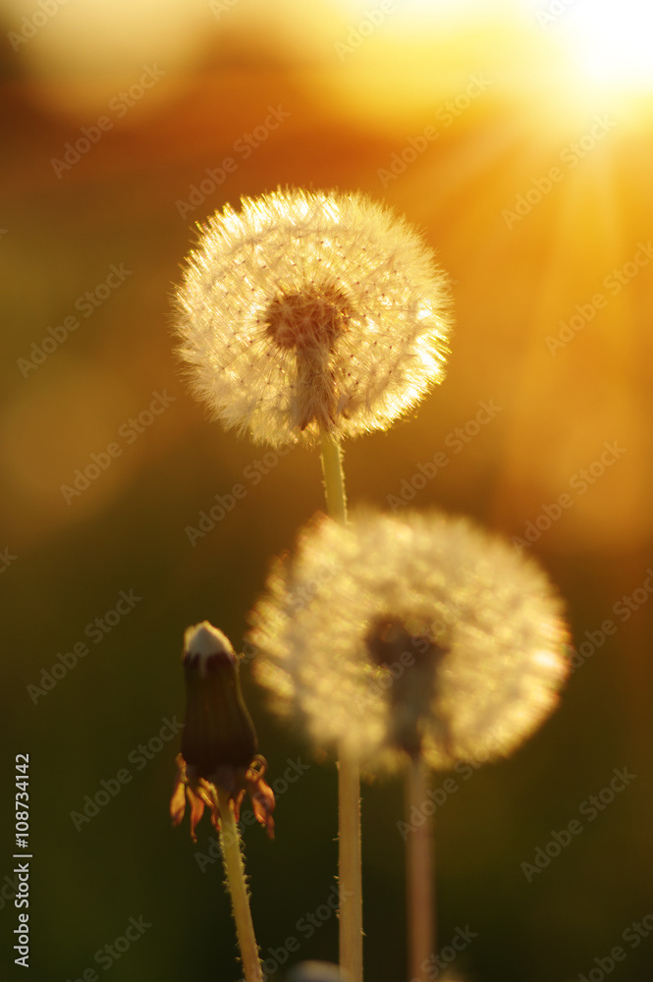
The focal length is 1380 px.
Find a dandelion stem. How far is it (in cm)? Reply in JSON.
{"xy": [333, 476], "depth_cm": 21.9}
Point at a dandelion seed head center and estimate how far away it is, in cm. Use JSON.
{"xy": [308, 318], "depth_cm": 23.9}
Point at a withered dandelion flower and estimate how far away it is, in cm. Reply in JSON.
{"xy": [217, 735], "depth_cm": 20.5}
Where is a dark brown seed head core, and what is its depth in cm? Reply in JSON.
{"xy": [408, 677], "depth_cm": 19.1}
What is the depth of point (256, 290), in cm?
24.5
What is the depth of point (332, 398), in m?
0.239
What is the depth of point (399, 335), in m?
0.243
